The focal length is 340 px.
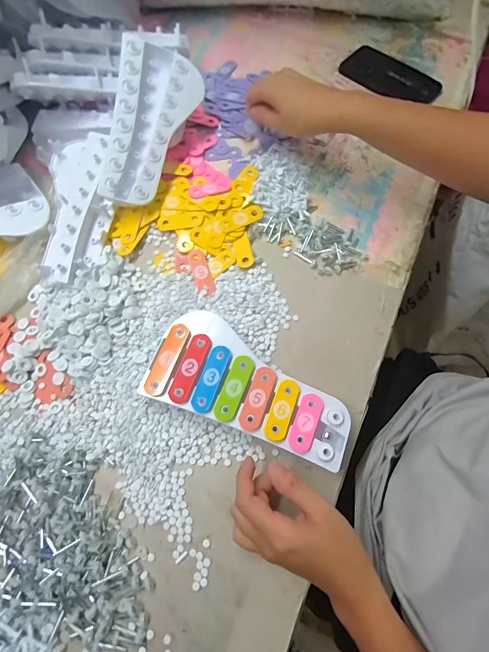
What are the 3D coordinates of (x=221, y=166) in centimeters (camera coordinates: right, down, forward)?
(-3.6, -24.9, 52.3)

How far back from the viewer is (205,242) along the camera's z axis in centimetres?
46.0

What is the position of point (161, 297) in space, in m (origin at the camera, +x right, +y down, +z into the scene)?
(-0.109, -0.038, 0.442)

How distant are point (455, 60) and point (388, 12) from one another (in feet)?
0.50

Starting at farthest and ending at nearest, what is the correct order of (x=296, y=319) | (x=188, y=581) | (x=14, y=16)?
1. (x=14, y=16)
2. (x=296, y=319)
3. (x=188, y=581)

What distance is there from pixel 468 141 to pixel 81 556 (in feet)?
1.89

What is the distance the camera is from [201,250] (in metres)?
0.46

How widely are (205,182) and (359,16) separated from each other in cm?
48.1

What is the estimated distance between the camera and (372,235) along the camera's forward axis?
0.46m

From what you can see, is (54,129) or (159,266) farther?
(54,129)

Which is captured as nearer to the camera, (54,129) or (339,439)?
(339,439)

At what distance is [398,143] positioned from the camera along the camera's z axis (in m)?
0.39

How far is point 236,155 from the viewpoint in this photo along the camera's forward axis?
0.52 m

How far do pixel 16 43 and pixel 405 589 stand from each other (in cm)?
86.0

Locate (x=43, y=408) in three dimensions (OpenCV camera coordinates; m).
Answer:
(-0.239, 0.097, 0.398)

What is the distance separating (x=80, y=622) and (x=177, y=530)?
118 mm

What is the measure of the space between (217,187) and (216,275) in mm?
132

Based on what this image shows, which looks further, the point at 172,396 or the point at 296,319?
the point at 296,319

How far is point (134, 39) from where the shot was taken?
17.99 inches

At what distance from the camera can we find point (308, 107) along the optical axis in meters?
0.41

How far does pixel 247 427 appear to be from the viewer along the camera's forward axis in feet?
1.15

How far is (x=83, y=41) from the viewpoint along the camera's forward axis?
1.607 feet

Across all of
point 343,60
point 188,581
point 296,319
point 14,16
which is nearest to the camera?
point 188,581
